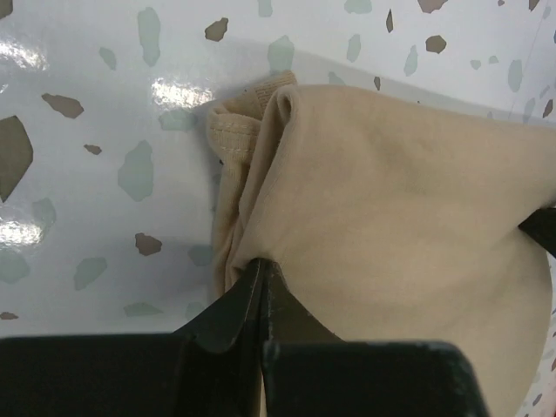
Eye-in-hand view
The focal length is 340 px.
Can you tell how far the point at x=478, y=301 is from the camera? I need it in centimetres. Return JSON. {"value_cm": 21.9}
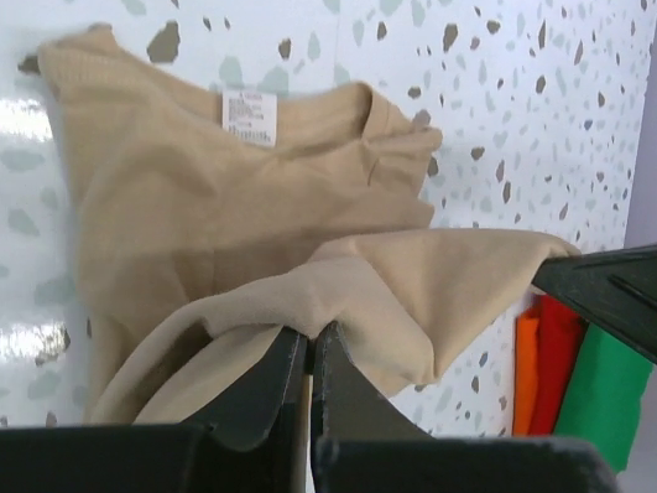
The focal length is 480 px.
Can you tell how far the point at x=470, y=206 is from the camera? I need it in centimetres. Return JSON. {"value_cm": 42.5}
